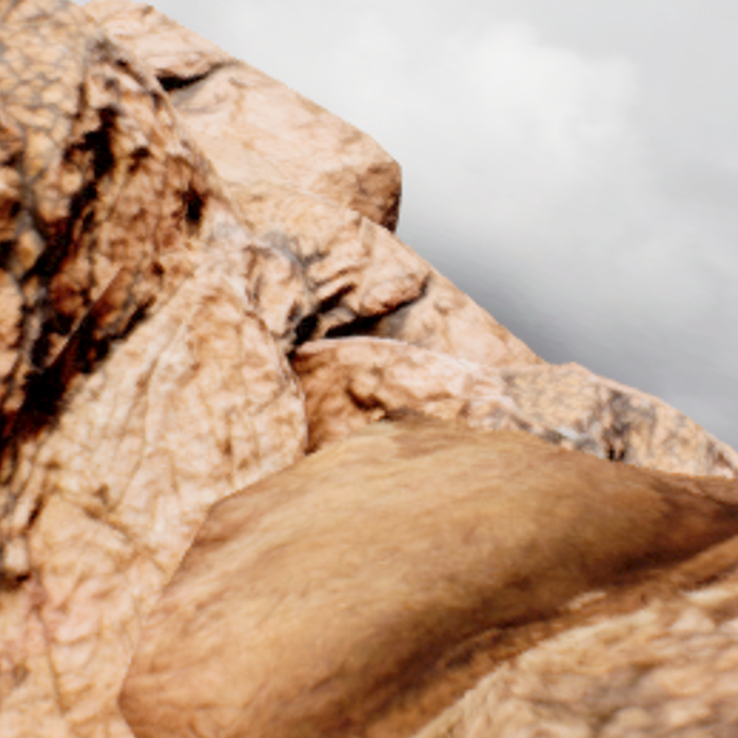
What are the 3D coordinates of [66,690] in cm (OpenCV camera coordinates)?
(-755, 795, 2591)

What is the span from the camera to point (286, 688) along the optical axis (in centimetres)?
375

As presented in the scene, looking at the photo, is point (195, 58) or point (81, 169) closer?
point (81, 169)

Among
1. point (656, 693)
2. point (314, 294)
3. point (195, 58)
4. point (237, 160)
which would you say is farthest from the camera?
point (195, 58)

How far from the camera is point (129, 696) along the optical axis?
3993 millimetres

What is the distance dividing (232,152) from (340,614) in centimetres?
4111

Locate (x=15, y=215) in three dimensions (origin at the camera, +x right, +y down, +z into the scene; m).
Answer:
(-9.40, -4.36, 25.35)

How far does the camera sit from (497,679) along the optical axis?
12.2 ft

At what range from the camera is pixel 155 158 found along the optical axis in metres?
29.5

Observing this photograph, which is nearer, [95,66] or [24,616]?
[24,616]

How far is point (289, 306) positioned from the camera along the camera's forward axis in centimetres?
3656

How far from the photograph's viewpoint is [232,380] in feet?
105

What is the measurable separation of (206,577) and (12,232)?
22917 millimetres

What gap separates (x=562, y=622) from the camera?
4125 millimetres

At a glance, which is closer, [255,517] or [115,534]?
[255,517]

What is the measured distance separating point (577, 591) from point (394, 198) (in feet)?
227

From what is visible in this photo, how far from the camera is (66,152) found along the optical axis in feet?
86.0

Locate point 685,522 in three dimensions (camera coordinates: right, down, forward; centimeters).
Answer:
(193, 89, 554)

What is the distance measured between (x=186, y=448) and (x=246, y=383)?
3.19m

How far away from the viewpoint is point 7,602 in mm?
25516

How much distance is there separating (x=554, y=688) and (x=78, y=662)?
24.9 meters

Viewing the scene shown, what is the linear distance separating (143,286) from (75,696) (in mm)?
11679

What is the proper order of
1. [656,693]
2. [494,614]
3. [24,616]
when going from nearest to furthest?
[656,693] → [494,614] → [24,616]
